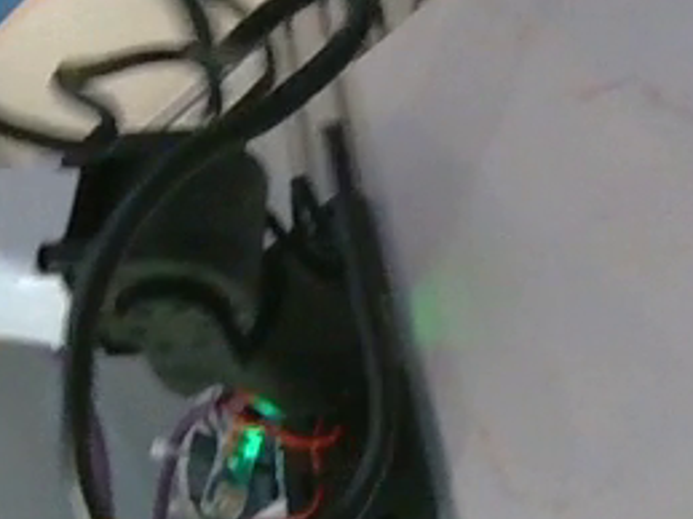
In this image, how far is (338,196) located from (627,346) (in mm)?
207

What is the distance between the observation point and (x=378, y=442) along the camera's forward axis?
436 mm

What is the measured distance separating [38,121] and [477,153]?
1.257 feet

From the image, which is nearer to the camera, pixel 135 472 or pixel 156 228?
pixel 156 228

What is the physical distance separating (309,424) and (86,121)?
0.384m

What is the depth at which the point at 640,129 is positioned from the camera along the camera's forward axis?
1.418 ft

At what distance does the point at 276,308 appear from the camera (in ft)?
1.386

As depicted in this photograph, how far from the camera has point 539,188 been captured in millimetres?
459

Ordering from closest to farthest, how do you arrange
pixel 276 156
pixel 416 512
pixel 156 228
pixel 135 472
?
pixel 156 228 < pixel 416 512 < pixel 135 472 < pixel 276 156

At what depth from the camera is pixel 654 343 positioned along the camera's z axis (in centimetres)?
37.7

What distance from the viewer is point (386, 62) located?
1.957 ft

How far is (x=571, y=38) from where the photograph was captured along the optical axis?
492mm

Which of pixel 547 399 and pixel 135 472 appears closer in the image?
pixel 547 399

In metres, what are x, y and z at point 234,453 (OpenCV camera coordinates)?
(-0.050, 0.088, 0.486)

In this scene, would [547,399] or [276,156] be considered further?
[276,156]

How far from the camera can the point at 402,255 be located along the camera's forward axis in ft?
1.653

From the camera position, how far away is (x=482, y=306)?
44.9 cm

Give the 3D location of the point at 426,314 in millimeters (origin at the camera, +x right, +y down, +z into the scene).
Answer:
(37, 24, 472)

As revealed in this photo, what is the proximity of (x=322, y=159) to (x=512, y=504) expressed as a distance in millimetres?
259

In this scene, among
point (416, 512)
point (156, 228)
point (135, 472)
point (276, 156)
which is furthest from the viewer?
point (276, 156)

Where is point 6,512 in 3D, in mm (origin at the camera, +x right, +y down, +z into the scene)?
(-202, 151, 650)

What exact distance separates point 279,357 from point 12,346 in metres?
0.388

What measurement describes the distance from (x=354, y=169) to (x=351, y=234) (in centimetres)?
5.7
